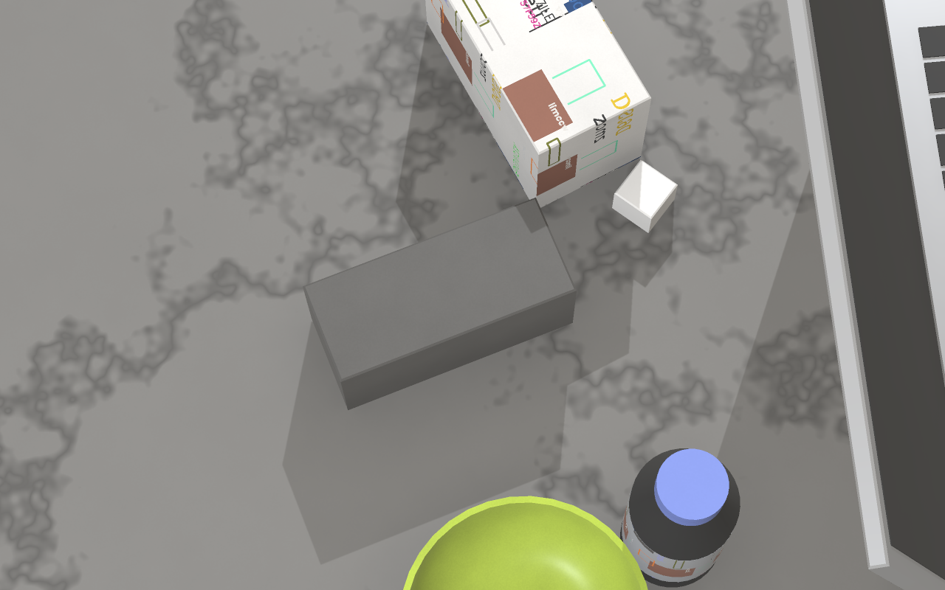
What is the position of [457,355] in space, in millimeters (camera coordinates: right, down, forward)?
(-7, 28, 994)

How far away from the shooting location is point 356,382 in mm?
971

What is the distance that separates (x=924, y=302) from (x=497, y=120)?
0.217m

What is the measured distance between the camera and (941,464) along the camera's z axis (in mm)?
938

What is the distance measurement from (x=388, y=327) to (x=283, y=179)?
119 millimetres

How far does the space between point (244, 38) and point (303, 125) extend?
0.183 ft

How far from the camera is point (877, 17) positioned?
1.023 meters

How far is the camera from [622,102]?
0.974 meters

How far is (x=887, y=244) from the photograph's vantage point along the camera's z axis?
0.921 m

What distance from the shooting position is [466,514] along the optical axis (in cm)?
96.1

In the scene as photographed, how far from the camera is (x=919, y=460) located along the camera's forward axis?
88.9 cm

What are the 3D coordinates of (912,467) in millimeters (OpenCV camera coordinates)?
(180, 70, 872)

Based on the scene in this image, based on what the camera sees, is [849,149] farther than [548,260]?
No

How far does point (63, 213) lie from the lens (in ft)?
3.417

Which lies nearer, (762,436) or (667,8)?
(762,436)

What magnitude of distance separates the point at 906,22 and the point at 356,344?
323mm

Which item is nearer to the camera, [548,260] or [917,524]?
[917,524]
